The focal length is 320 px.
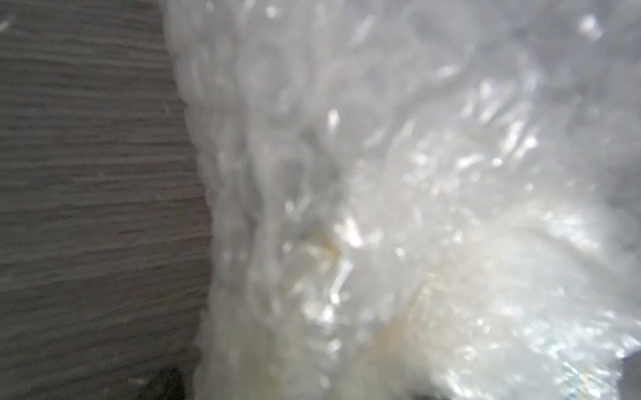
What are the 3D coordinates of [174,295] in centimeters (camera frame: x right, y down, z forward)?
(-4.2, 2.6, 8.7)

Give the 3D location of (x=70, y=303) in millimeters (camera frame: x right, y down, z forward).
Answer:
(-63, 24, 72)

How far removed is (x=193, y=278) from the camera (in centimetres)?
9.0

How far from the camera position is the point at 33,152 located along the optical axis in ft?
0.216

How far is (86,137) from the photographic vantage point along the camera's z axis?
72 millimetres

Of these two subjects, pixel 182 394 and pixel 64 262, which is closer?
pixel 64 262

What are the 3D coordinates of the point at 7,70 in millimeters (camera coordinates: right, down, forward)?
(-68, -27, 62)

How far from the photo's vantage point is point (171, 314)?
0.286 ft

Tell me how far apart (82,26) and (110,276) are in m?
0.058

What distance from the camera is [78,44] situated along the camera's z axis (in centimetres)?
6.9

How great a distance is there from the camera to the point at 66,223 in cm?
7.1

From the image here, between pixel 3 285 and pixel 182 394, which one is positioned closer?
pixel 3 285

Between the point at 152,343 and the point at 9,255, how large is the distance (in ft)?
0.133

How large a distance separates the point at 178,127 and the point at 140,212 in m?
0.024

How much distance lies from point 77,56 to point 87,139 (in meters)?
0.018

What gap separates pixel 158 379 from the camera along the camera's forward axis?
0.081 metres

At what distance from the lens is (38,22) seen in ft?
0.212

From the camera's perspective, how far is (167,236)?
0.279 ft

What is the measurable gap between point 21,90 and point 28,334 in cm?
5.3

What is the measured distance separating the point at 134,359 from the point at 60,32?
3.13 inches
